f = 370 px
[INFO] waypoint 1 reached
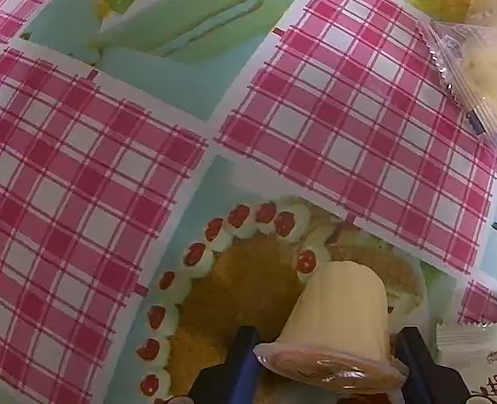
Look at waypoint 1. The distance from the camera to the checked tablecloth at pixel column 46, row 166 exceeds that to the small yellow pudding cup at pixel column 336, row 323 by 0.03m.
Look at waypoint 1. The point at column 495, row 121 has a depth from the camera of 0.13m.
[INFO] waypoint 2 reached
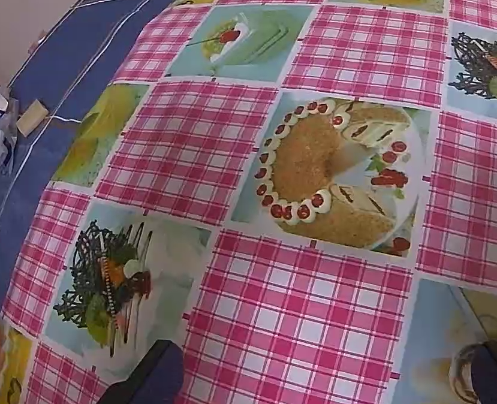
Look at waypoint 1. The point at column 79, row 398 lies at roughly 0.11m from the camera.
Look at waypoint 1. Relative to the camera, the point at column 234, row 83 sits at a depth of 0.15m.
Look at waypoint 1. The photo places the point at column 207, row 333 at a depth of 0.12m.
